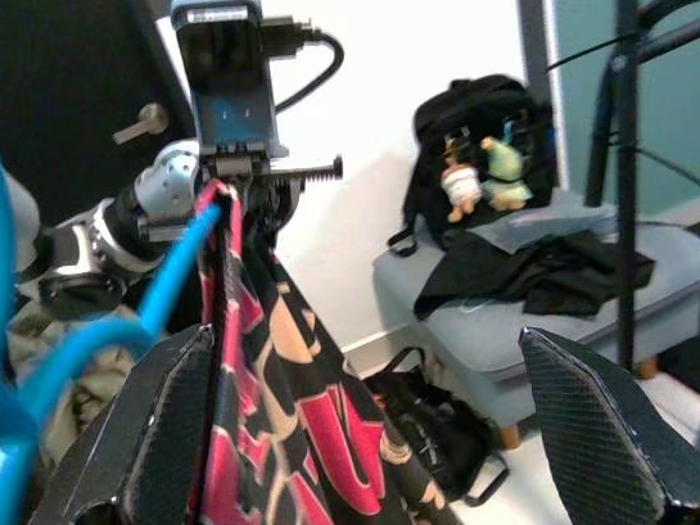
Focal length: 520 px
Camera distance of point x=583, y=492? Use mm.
87 mm
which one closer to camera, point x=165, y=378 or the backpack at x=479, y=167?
Point x=165, y=378
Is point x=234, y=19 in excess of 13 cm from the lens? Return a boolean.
True
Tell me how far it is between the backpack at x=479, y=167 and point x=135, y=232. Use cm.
87.6 cm
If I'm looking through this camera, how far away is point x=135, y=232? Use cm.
40.4 cm
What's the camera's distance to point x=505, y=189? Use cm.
111.7 cm
